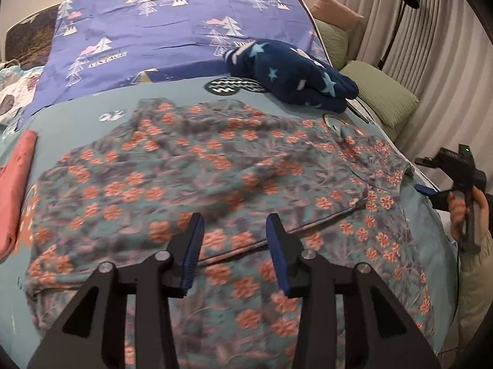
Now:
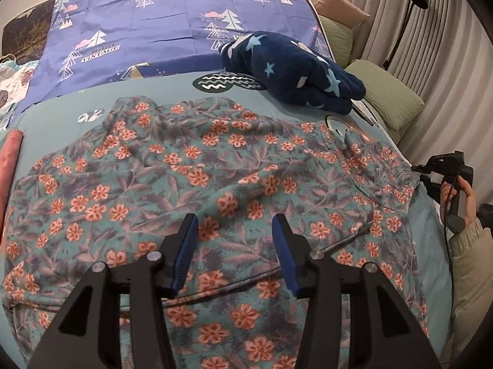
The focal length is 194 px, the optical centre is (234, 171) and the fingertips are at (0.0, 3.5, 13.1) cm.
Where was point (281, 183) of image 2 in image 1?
[289, 167]
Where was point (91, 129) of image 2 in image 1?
[118, 126]
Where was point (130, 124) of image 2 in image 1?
[155, 121]
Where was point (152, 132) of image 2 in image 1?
[177, 128]
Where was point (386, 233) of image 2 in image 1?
[381, 209]
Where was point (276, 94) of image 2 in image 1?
[279, 96]
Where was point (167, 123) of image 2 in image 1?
[189, 121]
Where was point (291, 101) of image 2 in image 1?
[293, 101]
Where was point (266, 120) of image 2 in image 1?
[272, 118]
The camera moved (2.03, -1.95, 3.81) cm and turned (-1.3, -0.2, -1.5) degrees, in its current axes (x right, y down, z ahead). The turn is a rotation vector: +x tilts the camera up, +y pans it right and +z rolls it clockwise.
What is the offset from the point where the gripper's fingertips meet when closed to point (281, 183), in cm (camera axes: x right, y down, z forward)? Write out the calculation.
Match in image 1: (289, 167)
Lens distortion: small
Without the rotation = (289, 167) rotated by (1.3, 0.2, 1.5) degrees = (290, 164)
Parallax in y = 164 - 183 = -19 px
Pixels from centre = 164 - 171 = -7 px
Depth = (focal length · move down - pixels from centre · move ahead) / parallax = (194 · (-1.95) - (-7) · 3.81) / (-19) = (-378.3 - (-26.67)) / (-19) = -351.63 / (-19) = 18.5 cm
Right of the camera = (x - centre x) · depth / focal length = (281 - 234) · 18.5 / 194 = 4.5 cm
Down from the camera = (y - centre y) · depth / focal length = (183 - 171) · 18.5 / 194 = 1.1 cm
Offset = (right, down, depth) - fingertips = (4.5, 1.1, 18.5) - (0.0, 3.5, 13.1) = (4.5, -2.4, 5.4) cm
Would closing now pinch that exact spot? no
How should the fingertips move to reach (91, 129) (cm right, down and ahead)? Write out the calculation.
Match in image 1: (118, 126)
Lens distortion: too large to triangulate
Depth ≈ 19.3 cm
Right of the camera ≈ -18.1 cm
Down from the camera ≈ -5.3 cm
Offset = (right, down, depth) - fingertips = (-18.1, -5.3, 19.3) - (0.0, 3.5, 13.1) = (-18.1, -8.8, 6.2) cm
Would closing now pinch that exact spot? no
